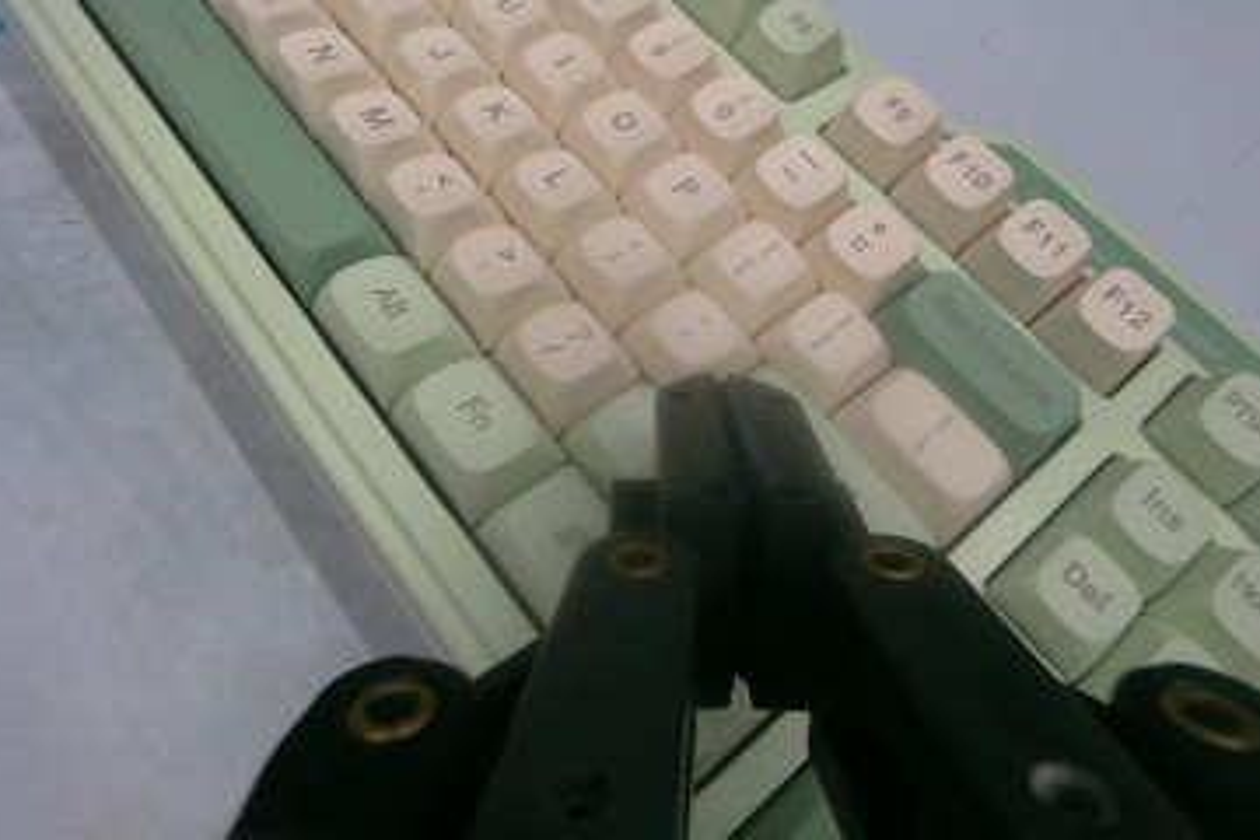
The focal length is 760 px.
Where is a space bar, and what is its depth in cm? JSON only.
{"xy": [309, 222], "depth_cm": 12.3}
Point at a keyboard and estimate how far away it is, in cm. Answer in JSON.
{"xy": [512, 208], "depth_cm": 13.4}
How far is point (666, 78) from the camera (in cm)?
14.7
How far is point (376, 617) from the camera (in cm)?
12.3
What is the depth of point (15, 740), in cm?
10.7
